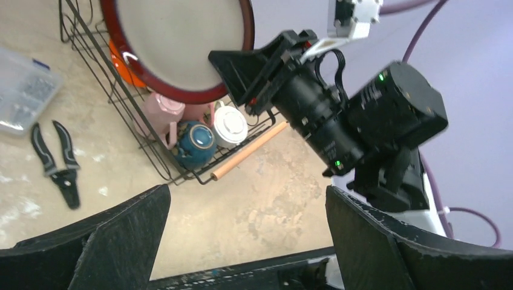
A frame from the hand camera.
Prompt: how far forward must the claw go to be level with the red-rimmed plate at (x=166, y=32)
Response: About 23.6 cm, forward only.

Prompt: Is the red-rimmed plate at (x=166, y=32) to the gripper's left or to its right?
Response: Hmm, left.

